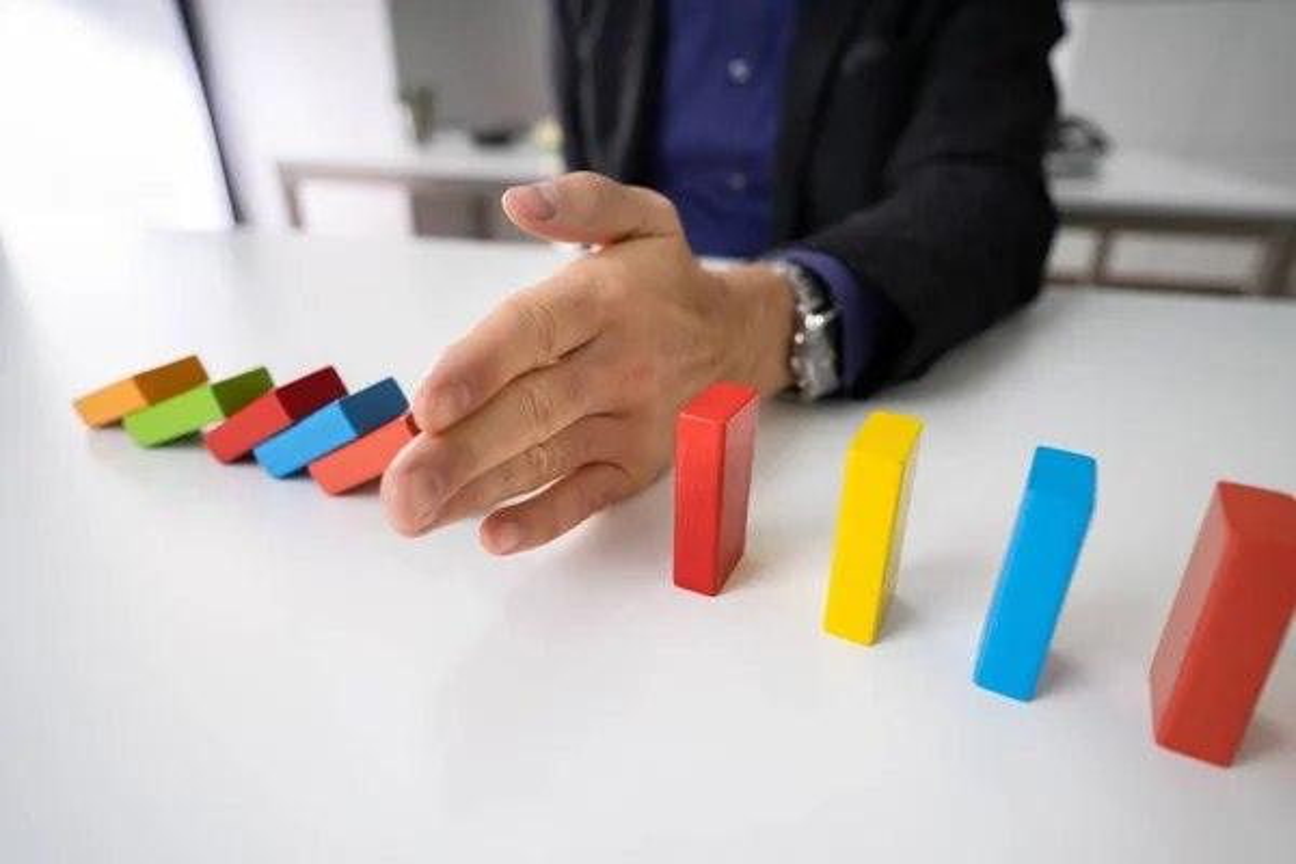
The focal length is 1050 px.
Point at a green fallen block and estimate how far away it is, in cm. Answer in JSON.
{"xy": [195, 409], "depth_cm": 44.9}
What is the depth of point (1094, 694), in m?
0.325
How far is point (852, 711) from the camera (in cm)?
31.4
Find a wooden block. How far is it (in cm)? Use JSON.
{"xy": [1225, 623], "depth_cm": 28.5}
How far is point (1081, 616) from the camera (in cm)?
35.7
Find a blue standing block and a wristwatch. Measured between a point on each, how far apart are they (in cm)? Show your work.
Blue standing block: at (1035, 571), depth ≈ 30.6 cm
Wristwatch: at (813, 333), depth ≈ 49.1 cm
Offset in the image plane ≈ 9.4 cm
Depth offset = 49.1 − 30.6 = 18.5 cm
Total distance = √(offset in the image plane² + depth offset²) = √(9.4² + 18.5²) = 20.8 cm
